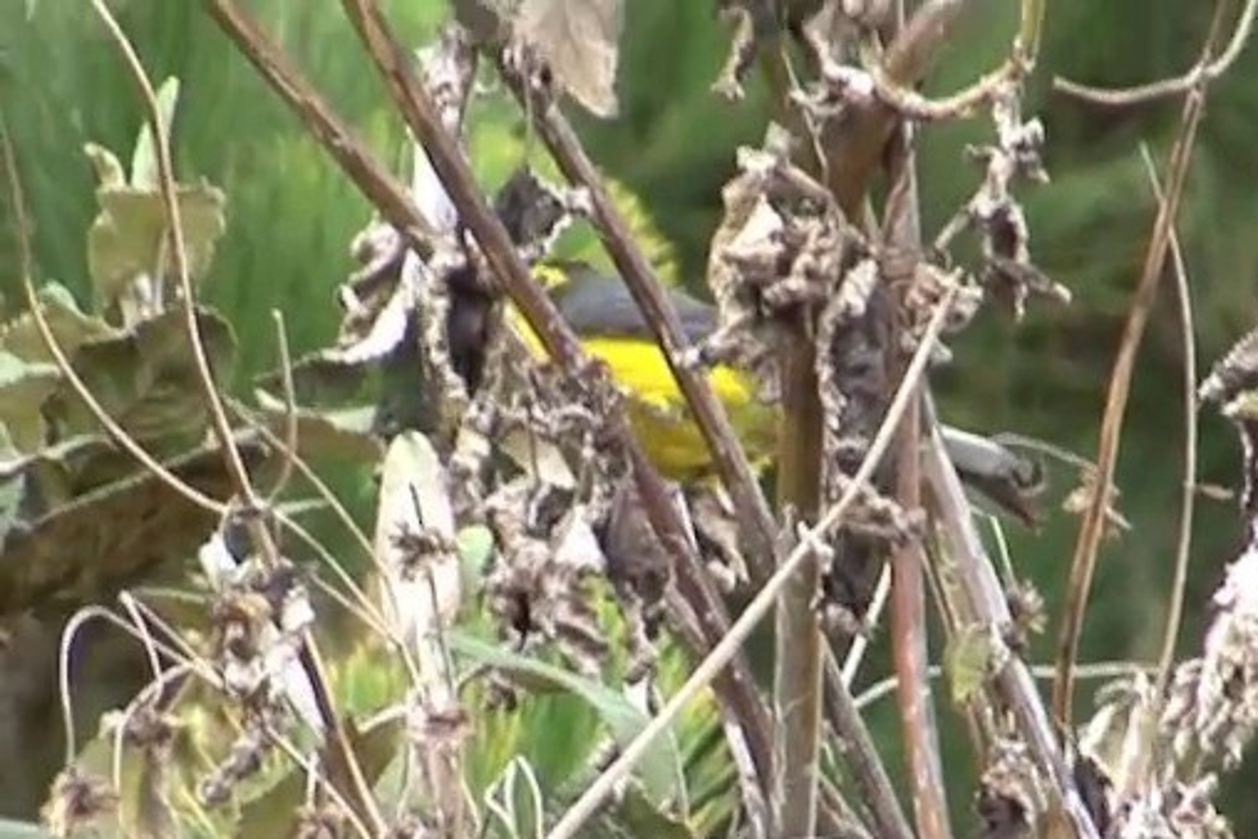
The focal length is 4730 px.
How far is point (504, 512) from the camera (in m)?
0.986
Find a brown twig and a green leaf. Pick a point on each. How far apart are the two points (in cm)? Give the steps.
Brown twig: pixel (924, 740), depth ≈ 99.3 cm
Green leaf: pixel (604, 706), depth ≈ 97.7 cm
Offset in the image plane ≈ 6.7 cm
Depth offset = 99.3 - 97.7 = 1.6 cm
Straight-line distance = √(offset in the image plane² + depth offset²) = √(6.7² + 1.6²) = 6.9 cm
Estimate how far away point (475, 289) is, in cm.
98.4
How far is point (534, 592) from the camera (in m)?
0.972
